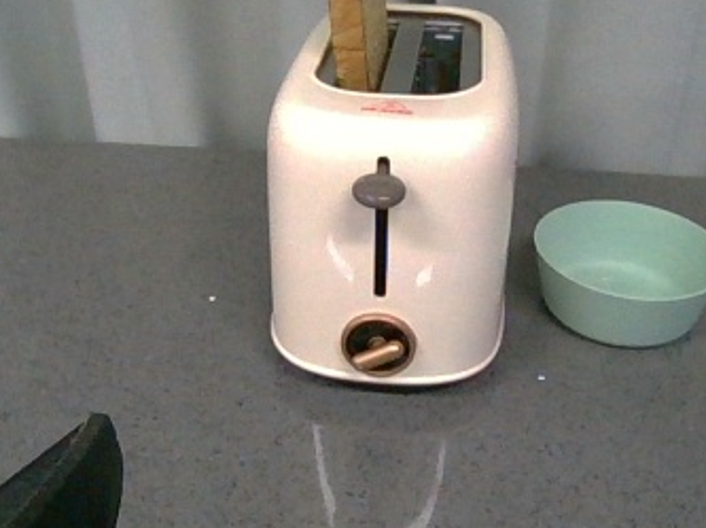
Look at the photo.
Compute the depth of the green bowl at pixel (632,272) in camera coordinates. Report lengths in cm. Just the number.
58.0
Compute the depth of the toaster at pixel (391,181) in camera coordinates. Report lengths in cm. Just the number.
38.5
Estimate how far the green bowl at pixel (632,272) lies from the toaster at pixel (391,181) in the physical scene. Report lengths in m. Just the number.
0.262
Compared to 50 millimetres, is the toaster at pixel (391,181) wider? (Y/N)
Y
